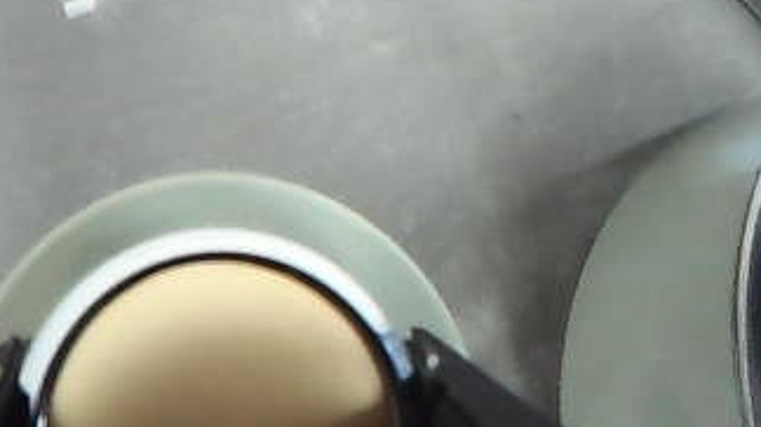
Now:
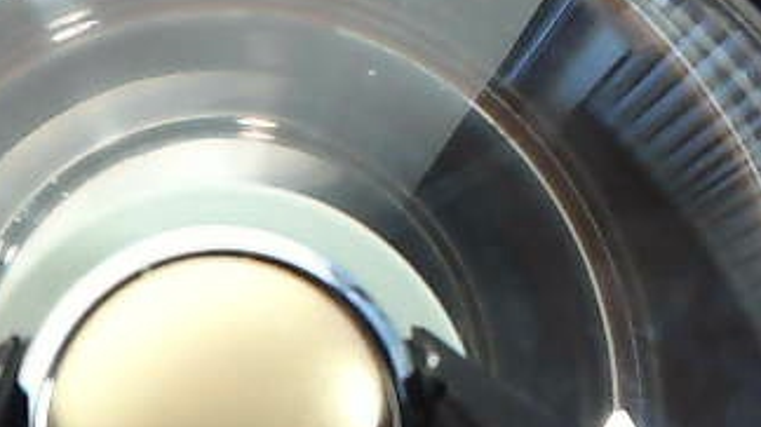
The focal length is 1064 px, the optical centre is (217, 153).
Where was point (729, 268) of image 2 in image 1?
out of view
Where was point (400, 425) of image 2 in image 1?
moved
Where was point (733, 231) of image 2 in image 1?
out of view
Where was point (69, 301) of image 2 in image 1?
moved
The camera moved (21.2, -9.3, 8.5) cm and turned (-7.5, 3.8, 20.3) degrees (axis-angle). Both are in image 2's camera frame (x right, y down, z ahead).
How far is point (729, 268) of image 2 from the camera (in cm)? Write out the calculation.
In image 1: out of view, so can't triangulate
Estimated depth ≈ 17.7 cm
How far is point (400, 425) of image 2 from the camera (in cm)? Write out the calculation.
In image 1: it moved, so can't triangulate
Estimated depth ≈ 12.0 cm
